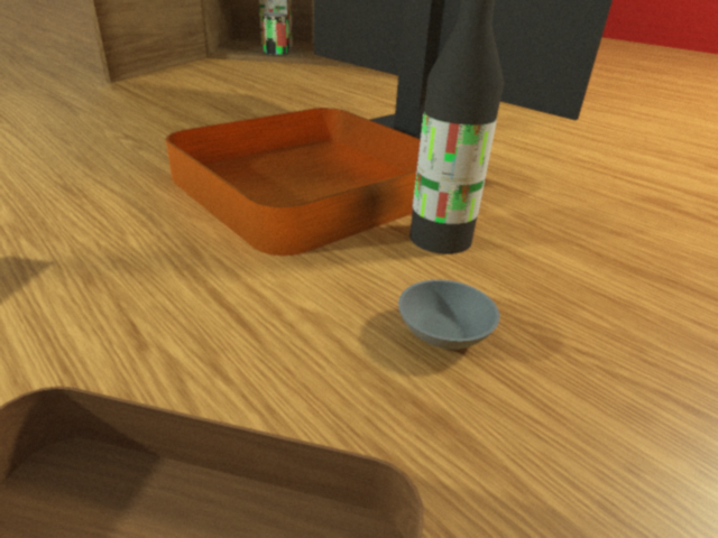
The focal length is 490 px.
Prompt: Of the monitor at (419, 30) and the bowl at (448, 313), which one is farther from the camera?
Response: monitor

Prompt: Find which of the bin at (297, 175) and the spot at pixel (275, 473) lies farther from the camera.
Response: bin at (297, 175)

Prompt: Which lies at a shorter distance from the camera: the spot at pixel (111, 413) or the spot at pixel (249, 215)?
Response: spot at pixel (111, 413)

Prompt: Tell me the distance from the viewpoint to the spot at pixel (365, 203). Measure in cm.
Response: 58.7

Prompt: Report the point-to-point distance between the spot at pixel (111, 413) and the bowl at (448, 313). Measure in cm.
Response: 29.2

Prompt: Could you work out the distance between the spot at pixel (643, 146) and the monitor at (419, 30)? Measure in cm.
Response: 49.8

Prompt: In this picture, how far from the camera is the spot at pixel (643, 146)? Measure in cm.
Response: 95.5

